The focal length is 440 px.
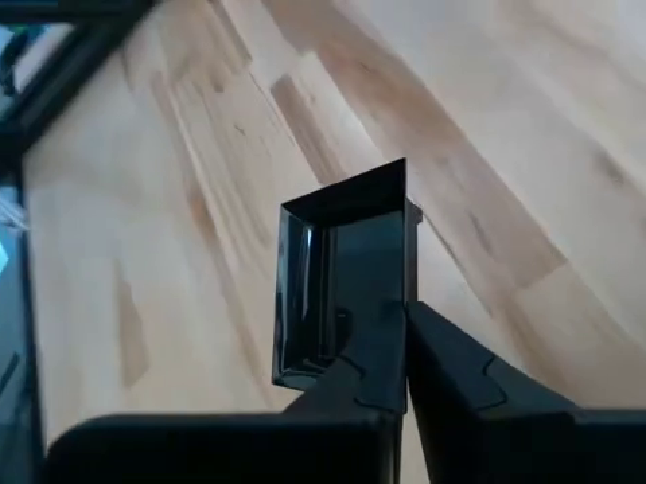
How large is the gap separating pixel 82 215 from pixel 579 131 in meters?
0.428

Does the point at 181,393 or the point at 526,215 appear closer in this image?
the point at 526,215

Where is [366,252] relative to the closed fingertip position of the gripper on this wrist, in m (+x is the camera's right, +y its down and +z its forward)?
(-0.008, -0.016, 0.030)

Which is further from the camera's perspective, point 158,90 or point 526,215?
point 158,90

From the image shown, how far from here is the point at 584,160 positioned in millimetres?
194

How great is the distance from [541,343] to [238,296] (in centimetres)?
19.0

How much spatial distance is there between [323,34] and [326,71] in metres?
0.034

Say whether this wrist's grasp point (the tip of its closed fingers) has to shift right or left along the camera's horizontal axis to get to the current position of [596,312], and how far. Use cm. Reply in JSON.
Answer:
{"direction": "right", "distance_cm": 9.6}

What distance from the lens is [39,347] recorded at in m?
0.424

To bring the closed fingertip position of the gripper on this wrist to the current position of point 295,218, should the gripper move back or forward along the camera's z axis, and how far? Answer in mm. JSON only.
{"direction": "forward", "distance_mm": 47}

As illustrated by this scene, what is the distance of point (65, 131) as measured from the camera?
1.679ft

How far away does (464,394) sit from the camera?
0.060m

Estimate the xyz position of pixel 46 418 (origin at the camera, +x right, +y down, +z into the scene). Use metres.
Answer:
(-0.230, 0.148, 0.388)

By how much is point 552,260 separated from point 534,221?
0.069 ft

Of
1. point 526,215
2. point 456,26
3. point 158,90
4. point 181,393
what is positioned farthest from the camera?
point 158,90

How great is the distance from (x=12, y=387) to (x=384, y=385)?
0.479 metres

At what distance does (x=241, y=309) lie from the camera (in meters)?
0.294

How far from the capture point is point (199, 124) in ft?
1.226

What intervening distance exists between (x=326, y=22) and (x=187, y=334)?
0.805 feet

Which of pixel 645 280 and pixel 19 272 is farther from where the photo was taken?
pixel 19 272

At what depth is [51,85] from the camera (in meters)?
0.524

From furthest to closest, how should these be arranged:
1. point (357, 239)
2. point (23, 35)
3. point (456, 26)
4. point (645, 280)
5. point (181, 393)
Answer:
point (23, 35), point (181, 393), point (456, 26), point (645, 280), point (357, 239)

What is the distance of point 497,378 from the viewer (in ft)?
0.209

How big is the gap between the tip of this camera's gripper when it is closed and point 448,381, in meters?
0.042

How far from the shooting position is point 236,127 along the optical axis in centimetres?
34.6

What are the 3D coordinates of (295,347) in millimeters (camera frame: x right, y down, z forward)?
(-8, 34, 140)

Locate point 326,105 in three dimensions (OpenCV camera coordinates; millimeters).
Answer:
(3, -93, 298)
